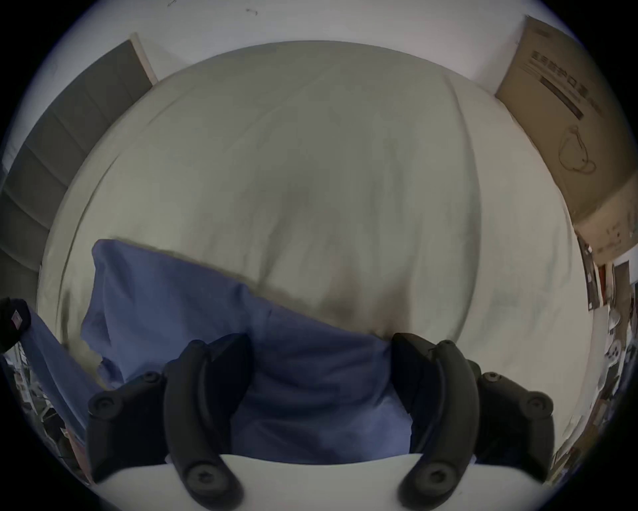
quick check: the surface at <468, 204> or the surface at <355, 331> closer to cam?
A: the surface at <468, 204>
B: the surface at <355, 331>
B
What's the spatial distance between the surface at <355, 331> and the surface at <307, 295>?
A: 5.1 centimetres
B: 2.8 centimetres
B
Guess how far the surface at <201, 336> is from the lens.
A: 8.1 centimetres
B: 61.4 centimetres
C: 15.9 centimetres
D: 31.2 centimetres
A
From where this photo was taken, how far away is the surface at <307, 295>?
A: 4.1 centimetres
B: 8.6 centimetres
B
